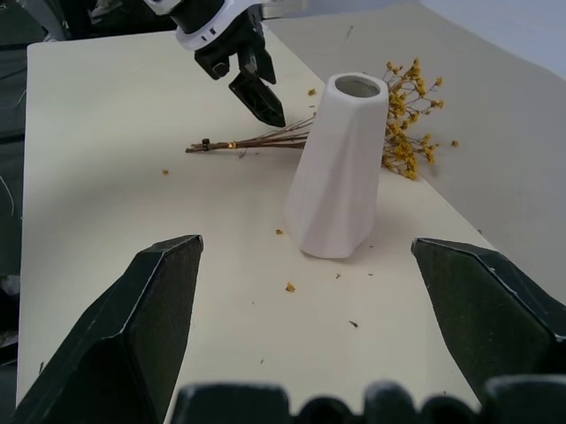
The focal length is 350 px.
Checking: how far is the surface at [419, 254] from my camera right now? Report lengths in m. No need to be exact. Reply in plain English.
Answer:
Approximately 0.10 m.
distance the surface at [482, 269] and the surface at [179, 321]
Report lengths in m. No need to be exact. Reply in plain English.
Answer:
Straight line: 0.07 m.
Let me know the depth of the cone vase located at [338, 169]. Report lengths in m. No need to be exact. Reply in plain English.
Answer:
0.25 m or so.
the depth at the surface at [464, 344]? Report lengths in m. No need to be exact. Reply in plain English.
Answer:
I'd estimate 0.08 m.
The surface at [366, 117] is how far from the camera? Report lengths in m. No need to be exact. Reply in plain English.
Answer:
The camera is 0.22 m from the surface at [366, 117].
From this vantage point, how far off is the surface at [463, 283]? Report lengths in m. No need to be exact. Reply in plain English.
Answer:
That's 0.08 m.
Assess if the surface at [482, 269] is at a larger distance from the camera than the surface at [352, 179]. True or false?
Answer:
false
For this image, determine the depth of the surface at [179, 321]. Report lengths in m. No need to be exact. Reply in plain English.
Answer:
About 0.08 m from the camera.
